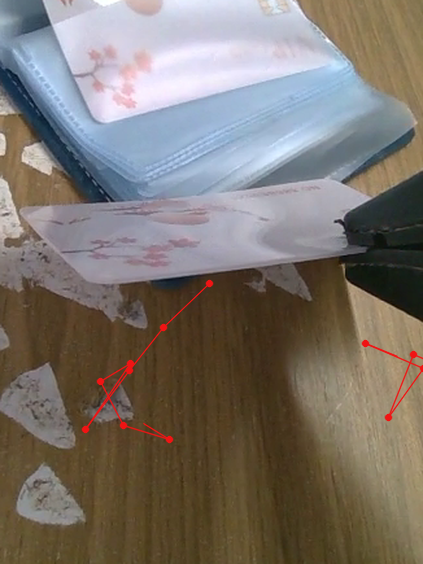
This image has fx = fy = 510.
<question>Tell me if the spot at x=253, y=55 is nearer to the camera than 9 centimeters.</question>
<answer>no</answer>
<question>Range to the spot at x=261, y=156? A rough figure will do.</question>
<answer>about 13 centimeters</answer>
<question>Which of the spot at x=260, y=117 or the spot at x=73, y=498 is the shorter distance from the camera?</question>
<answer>the spot at x=73, y=498</answer>
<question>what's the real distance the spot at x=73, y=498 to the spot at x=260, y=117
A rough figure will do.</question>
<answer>about 10 centimeters</answer>
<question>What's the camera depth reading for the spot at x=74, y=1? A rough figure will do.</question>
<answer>about 13 centimeters</answer>
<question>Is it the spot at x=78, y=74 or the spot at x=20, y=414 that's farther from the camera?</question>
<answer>the spot at x=78, y=74</answer>
